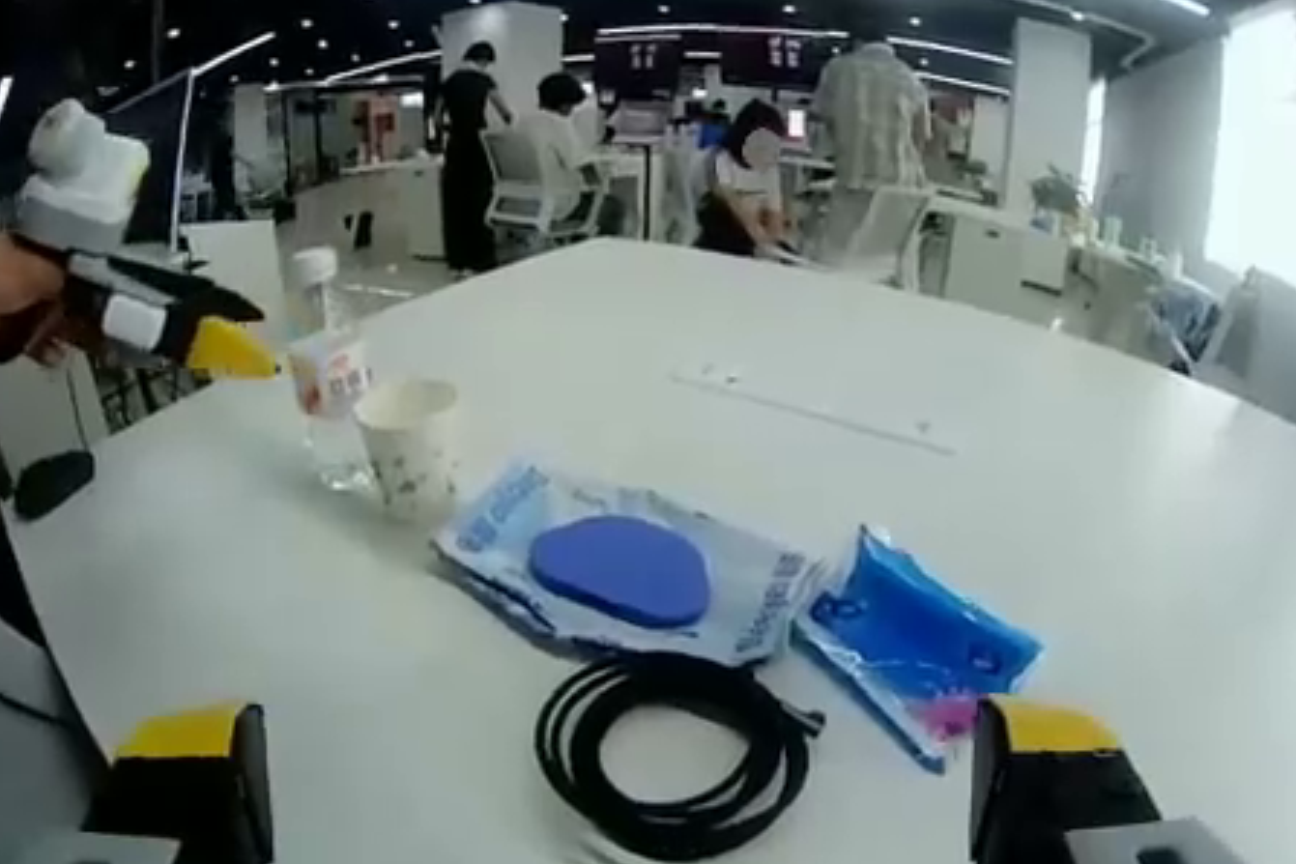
**Because of the paper cup, which side of the frame is the risky lane, left or right?**
left

**With the gripper at the image centre, which of its sides is more likely to bump the paper cup, right or left?**
left

**Which of the paper cup or the blue tissue pack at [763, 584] sits with a smaller gap to the image's lower border?**
the blue tissue pack

